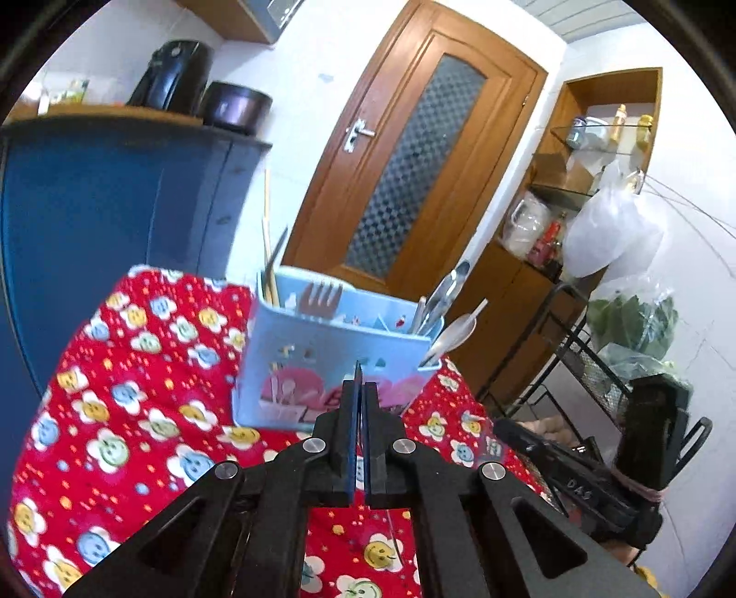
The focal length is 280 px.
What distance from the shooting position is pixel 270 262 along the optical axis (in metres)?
0.199

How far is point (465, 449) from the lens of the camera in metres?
0.316

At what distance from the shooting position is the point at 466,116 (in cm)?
109.7

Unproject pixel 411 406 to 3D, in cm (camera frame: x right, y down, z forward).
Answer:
(6.8, 12.6, 37.4)

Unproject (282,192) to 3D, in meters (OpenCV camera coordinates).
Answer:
(-0.398, -0.608, 1.284)

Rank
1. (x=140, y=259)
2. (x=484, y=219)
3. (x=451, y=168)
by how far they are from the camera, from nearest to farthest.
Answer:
(x=140, y=259) → (x=451, y=168) → (x=484, y=219)

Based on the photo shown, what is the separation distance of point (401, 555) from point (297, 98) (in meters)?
1.563

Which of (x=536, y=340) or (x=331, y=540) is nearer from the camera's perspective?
(x=331, y=540)

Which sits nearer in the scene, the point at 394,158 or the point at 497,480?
the point at 497,480

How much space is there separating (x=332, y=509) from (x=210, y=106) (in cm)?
128.8

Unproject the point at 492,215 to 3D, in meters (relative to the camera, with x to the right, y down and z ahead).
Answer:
(0.694, -0.534, 1.337)

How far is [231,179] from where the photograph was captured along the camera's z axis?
98.4 centimetres

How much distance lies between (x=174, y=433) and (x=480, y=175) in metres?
1.548

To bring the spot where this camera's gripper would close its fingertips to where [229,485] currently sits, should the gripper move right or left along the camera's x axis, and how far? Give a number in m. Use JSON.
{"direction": "left", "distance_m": 0.034}

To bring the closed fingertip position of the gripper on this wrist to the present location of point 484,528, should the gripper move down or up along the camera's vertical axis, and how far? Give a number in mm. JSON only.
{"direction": "down", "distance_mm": 20}

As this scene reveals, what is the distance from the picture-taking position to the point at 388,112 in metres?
1.086

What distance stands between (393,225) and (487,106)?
0.841 m

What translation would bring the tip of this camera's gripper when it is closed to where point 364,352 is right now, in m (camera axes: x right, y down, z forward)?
(0.002, -0.006, 0.089)

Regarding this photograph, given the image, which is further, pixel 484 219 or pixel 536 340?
pixel 484 219

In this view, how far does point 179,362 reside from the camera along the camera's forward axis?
25.9 centimetres

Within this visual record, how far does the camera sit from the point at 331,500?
0.218ft

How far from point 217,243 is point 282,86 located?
84.0 centimetres

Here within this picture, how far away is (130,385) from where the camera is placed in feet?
0.667

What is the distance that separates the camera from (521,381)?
79.7 centimetres

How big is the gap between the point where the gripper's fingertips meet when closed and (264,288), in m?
0.118

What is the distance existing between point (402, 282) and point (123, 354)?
4.601 ft

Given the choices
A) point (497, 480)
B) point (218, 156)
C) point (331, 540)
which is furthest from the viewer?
point (218, 156)
